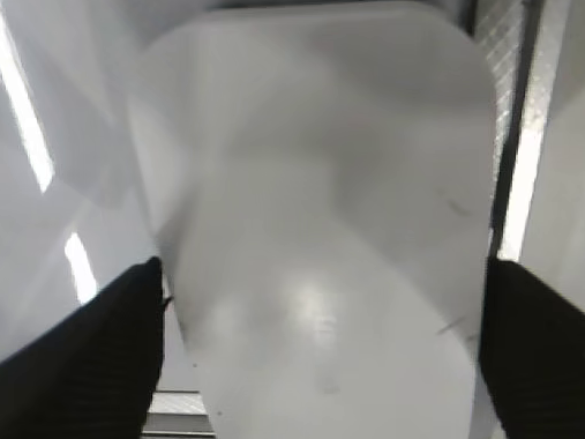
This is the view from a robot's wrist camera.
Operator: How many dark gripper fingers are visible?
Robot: Two dark gripper fingers are visible.
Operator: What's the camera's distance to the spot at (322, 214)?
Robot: 0.109 m
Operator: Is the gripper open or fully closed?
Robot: Open
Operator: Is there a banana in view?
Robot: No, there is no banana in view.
